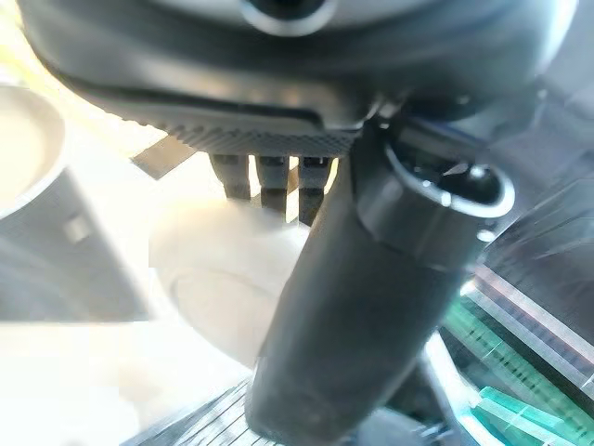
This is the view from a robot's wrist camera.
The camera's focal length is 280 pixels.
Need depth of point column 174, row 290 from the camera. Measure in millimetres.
The depth is 116 mm.
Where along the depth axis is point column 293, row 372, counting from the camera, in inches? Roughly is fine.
It's about 3 in away.
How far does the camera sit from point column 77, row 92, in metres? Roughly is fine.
Close to 0.05 m.
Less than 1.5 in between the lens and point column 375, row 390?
no
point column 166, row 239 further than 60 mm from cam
yes
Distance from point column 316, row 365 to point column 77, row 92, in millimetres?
Looks like 78 mm.
